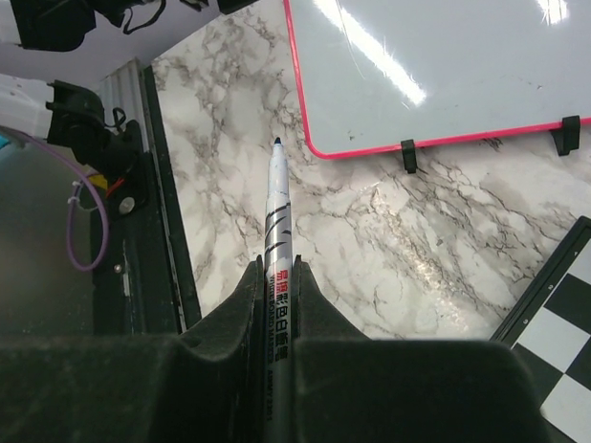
<question>Could you estimate how far pixel (x=323, y=260) is from the camera?
(a) 412 millimetres
(b) 268 millimetres</question>
<answer>a</answer>
<question>Tell me how far into the scene pixel (x=57, y=179) sits, measured from the camera.
(a) 338 millimetres
(b) 687 millimetres
(c) 82 millimetres
(d) 167 millimetres</question>
<answer>b</answer>
<question>What's the spatial distance between the silver whiteboard marker at (x=276, y=220) and pixel (x=57, y=179)?
(a) 423 millimetres
(b) 701 millimetres
(c) 1162 millimetres</question>
<answer>b</answer>
<question>From where this photo was taken, how far away is the silver whiteboard marker at (x=276, y=220)?
(a) 234 millimetres
(b) 138 millimetres</question>
<answer>b</answer>
<question>What distance separates pixel (x=460, y=48) from pixel (x=137, y=85)?
(a) 204 millimetres
(b) 350 millimetres
(c) 602 millimetres</question>
<answer>c</answer>
<question>Camera distance of pixel (x=144, y=117)?
(a) 434 millimetres
(b) 281 millimetres
(c) 670 millimetres
(d) 182 millimetres</question>
<answer>c</answer>
<question>Pixel (x=460, y=48) — depth?
(a) 359 millimetres
(b) 230 millimetres</question>
<answer>a</answer>
